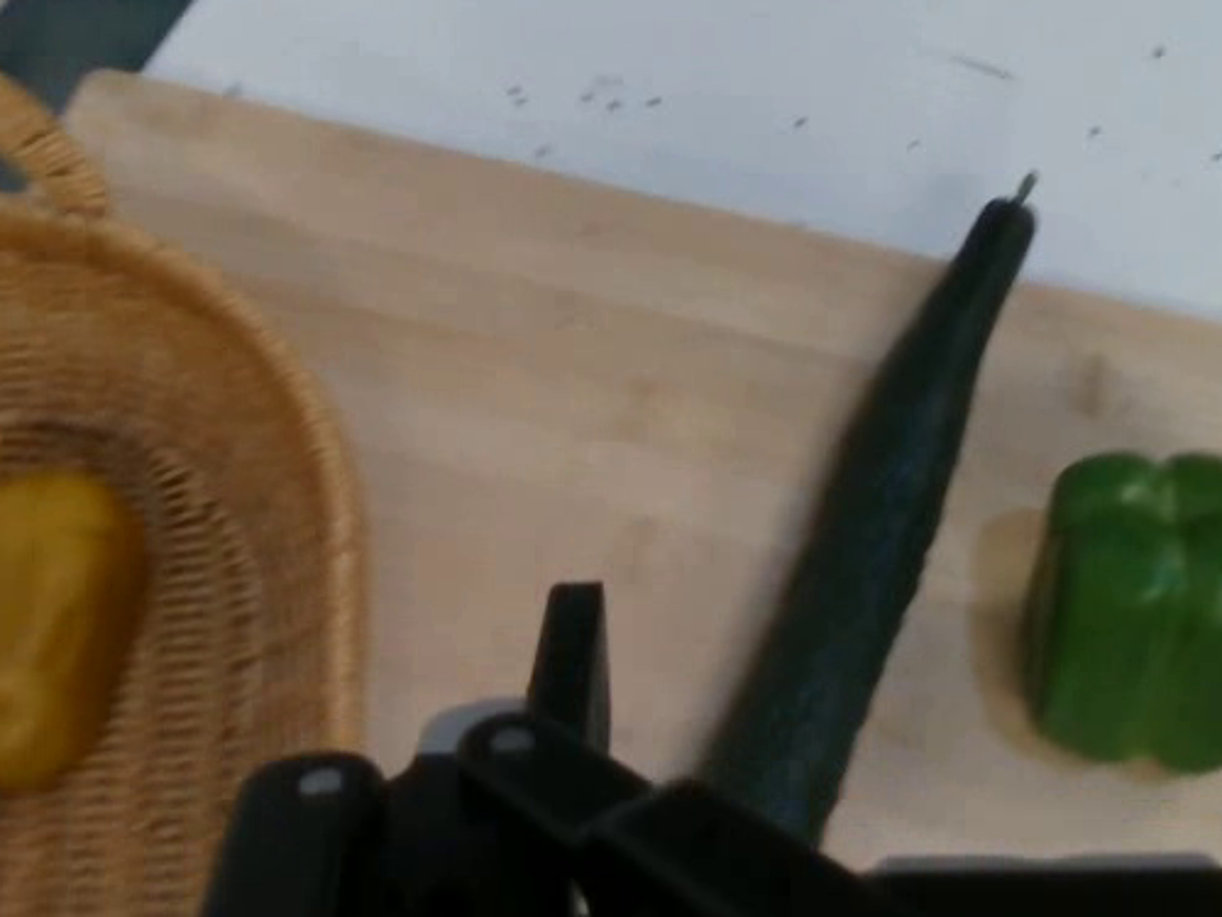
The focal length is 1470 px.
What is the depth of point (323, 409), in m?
0.410
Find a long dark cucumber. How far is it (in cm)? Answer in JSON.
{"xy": [888, 492], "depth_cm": 44.3}
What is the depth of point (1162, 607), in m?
0.385
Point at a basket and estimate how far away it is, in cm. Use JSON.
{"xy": [191, 419], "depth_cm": 47.8}
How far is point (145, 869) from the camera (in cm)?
43.0
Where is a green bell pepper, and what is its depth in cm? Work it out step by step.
Location: (1152, 610)
Opposite edges: (1133, 758), (1171, 457)
Span in pixels = √((1171 - 1133)² + (758 - 457)²) = 303 px
Actual span ≈ 8.5 cm
Depth = focal length × actual span / span in pixels = 1470 × 8.5 / 303 = 41.2 cm
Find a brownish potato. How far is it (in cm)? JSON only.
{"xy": [20, 629], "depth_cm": 41.1}
